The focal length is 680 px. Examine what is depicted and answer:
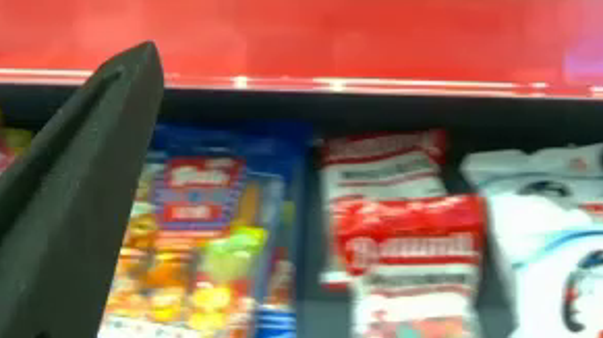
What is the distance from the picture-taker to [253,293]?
0.494 meters

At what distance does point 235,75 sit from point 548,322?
1.089ft

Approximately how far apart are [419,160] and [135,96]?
0.447 meters

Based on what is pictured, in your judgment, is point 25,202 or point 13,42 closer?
point 25,202

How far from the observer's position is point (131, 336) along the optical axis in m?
0.487

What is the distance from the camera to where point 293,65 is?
20.1cm

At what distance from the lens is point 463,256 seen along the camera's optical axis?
0.486 m

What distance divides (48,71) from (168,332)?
30.0 centimetres

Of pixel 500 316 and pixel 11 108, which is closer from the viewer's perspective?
pixel 500 316

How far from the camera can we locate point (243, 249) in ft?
1.681

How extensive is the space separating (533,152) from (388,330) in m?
0.208

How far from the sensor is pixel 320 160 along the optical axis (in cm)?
57.7

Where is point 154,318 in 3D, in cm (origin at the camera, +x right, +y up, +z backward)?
(-9.6, -10.0, -48.9)

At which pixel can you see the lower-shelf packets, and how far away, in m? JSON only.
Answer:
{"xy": [400, 287], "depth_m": 0.481}

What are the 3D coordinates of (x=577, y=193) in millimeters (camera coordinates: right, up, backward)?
(217, -20, -520)

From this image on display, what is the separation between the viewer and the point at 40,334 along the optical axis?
3.41 inches

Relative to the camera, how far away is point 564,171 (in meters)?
0.537

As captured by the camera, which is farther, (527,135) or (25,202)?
(527,135)
